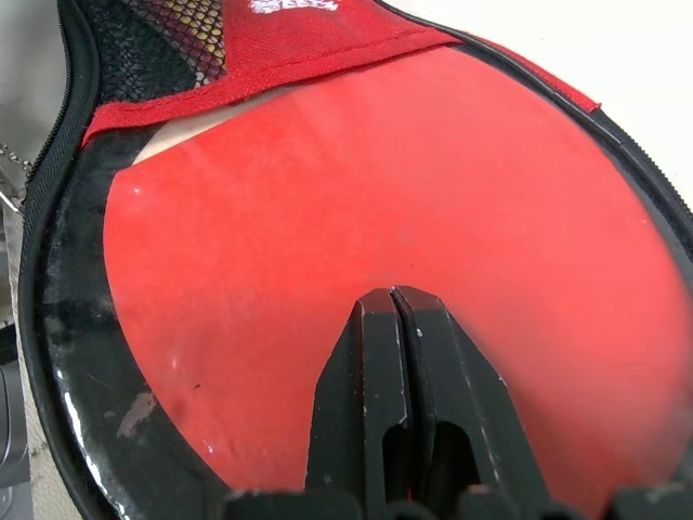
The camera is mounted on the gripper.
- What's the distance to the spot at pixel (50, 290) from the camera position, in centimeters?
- 10.1 centimeters.
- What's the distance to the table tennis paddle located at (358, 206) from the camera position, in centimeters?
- 11.5 centimeters.
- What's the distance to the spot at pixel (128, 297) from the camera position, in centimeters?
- 10.2 centimeters.
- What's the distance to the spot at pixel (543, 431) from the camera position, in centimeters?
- 8.9 centimeters.
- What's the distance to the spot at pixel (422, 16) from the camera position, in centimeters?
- 14.8 centimeters.
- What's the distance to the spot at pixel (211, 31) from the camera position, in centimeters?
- 13.8 centimeters.
